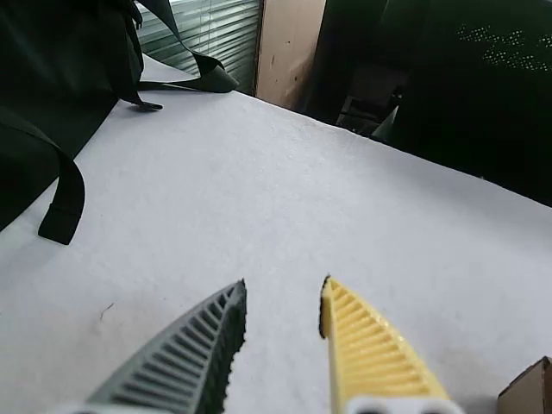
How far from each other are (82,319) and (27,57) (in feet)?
0.758

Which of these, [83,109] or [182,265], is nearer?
[182,265]

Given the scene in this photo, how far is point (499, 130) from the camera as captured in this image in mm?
498

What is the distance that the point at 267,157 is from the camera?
16.42 inches

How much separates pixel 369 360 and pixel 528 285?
12.18 inches

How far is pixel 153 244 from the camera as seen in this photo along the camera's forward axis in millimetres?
304

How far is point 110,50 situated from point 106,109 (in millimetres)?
61

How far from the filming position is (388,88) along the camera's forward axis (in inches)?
59.79

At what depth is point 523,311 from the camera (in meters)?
0.309

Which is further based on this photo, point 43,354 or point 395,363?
point 43,354

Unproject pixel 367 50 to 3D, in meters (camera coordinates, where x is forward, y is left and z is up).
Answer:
(1.463, -0.340, 0.589)

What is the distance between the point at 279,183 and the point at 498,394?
244 mm

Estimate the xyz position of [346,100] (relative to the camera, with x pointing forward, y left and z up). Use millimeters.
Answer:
(1616, -287, 445)

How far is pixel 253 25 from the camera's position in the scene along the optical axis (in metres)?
0.899

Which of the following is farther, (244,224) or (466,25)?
(466,25)

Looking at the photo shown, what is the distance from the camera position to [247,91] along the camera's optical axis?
1009 mm

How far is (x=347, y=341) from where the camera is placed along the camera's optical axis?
97 millimetres
